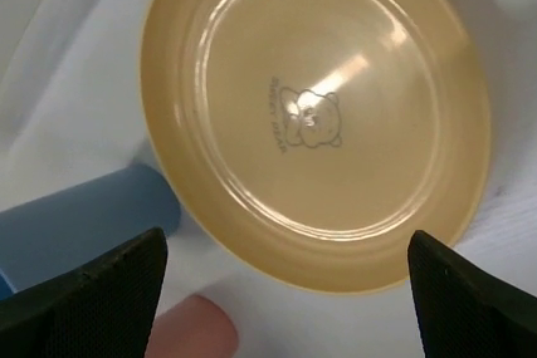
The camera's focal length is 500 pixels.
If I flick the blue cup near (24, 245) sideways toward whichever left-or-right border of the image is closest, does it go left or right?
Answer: left
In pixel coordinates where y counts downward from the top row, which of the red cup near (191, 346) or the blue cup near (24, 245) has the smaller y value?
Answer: the blue cup
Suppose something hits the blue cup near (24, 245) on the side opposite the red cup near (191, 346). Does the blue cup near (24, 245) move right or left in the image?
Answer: right
